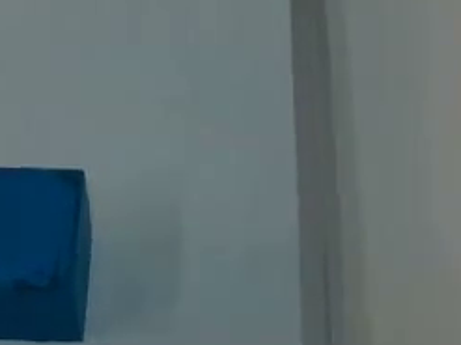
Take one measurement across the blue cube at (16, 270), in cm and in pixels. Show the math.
True size ≈ 6.8 cm
Endpoints: (15, 339), (18, 168)
Size in pixels = √((18 − 15)² + (339 − 168)²) = 171 px
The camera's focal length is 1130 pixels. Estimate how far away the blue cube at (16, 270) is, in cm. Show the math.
Depth = focal length × true size / size in pixels = 1130 × 6.8 / 171 = 44.9 cm
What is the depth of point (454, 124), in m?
0.493
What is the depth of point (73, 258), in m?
0.415
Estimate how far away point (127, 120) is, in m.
0.502
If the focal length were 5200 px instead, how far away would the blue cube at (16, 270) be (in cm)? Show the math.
Depth = focal length × true size / size in pixels = 5200 × 6.8 / 171 = 206.8 cm
